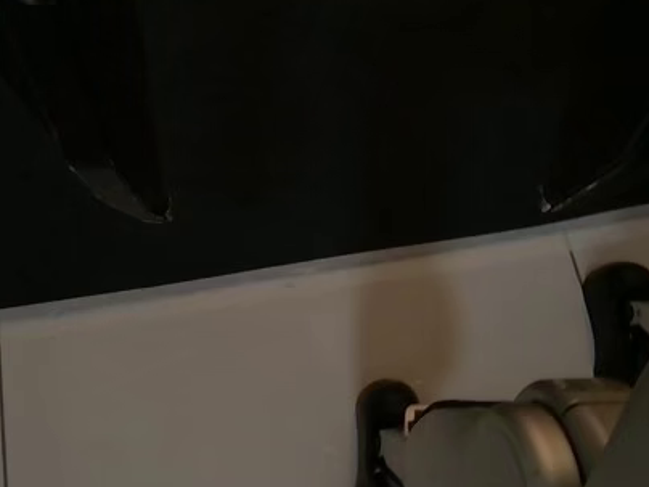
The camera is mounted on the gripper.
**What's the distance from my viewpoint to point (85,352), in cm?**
about 57.3 centimetres

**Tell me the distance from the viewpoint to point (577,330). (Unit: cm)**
about 62.4 centimetres

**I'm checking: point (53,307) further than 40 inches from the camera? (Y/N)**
N

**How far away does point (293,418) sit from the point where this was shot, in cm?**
about 57.1 centimetres

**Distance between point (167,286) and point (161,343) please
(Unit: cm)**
about 5.4 centimetres

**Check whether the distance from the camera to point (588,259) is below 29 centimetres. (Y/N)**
N

